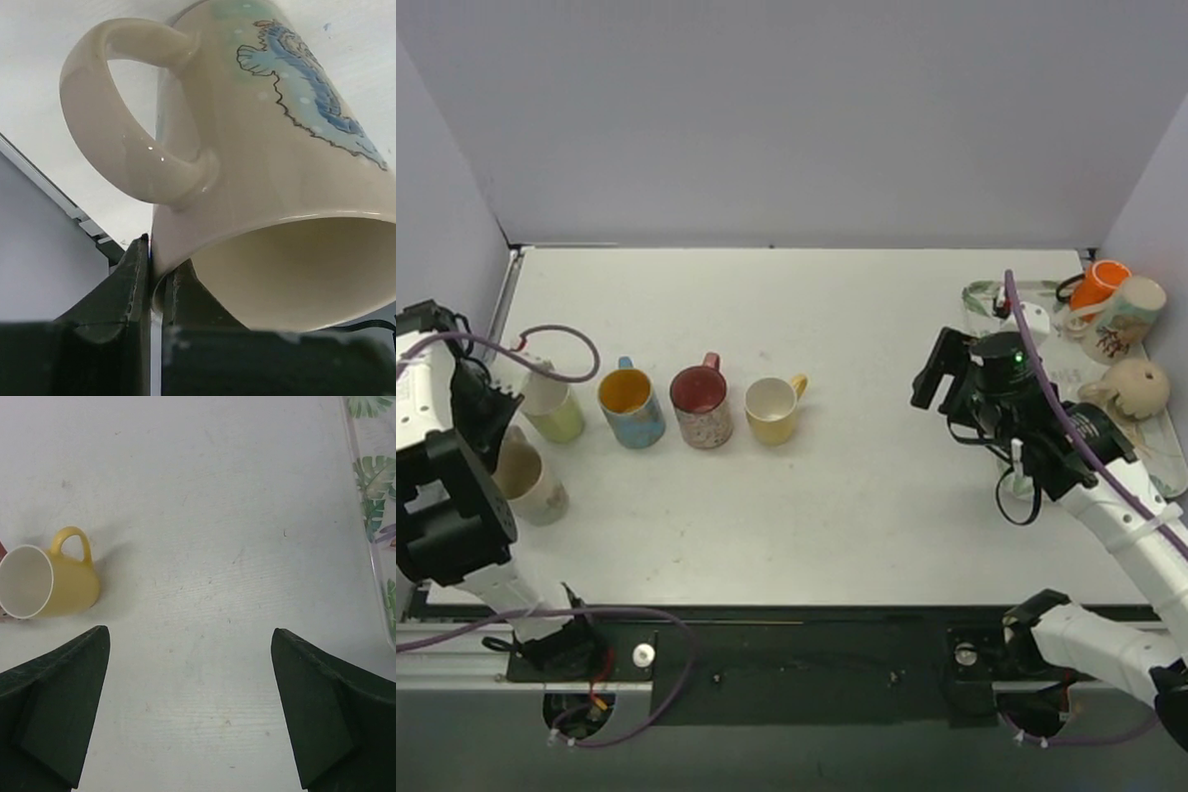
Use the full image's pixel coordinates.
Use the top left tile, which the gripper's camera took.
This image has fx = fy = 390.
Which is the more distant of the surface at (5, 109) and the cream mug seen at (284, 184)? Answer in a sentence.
The surface at (5, 109) sits farther back.
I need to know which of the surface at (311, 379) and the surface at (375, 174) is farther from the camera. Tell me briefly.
The surface at (375, 174), by depth.
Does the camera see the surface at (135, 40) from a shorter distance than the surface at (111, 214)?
yes
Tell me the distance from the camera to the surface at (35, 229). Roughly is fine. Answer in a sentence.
I'd estimate 30 cm.
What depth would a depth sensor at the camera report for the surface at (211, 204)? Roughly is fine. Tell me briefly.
Close to 11 cm.
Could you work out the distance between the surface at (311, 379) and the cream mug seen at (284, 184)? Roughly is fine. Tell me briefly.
Around 7 cm, point to point.
